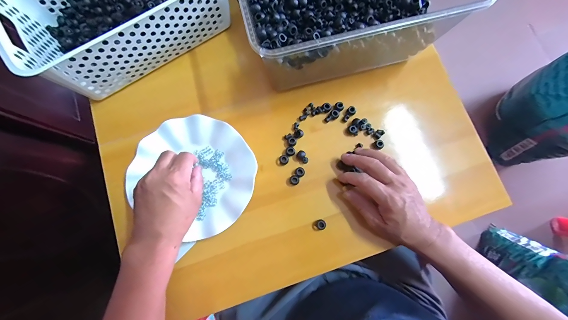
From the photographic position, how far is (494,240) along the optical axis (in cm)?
79.7

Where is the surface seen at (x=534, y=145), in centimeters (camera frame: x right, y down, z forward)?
(82.0, -4.7, 78.8)

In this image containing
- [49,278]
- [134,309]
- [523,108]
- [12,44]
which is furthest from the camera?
[523,108]

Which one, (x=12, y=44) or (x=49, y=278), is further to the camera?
(x=49, y=278)

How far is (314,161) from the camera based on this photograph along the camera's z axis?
1.285 feet

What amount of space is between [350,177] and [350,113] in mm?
112

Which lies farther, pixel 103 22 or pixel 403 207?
pixel 103 22

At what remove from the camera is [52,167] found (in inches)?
24.78

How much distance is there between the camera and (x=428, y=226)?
323 millimetres

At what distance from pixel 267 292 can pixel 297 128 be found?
0.256 m

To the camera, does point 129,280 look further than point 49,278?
No

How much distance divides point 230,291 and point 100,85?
37.2cm

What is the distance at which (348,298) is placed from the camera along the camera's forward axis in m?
0.411

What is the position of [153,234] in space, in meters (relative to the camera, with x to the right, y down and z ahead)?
(-0.154, 0.088, 0.283)

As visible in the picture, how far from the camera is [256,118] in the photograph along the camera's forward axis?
0.403 m

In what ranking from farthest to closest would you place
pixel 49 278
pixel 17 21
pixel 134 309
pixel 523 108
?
pixel 523 108, pixel 49 278, pixel 17 21, pixel 134 309

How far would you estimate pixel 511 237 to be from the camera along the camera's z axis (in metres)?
0.791

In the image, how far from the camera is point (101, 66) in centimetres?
33.7

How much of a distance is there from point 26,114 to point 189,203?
0.572m

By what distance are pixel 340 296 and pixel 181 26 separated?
0.505 m

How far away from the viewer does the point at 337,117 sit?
39.5cm

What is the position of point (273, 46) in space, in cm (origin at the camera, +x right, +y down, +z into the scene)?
(-1.5, -15.3, 32.5)

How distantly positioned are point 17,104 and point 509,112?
1.348 m
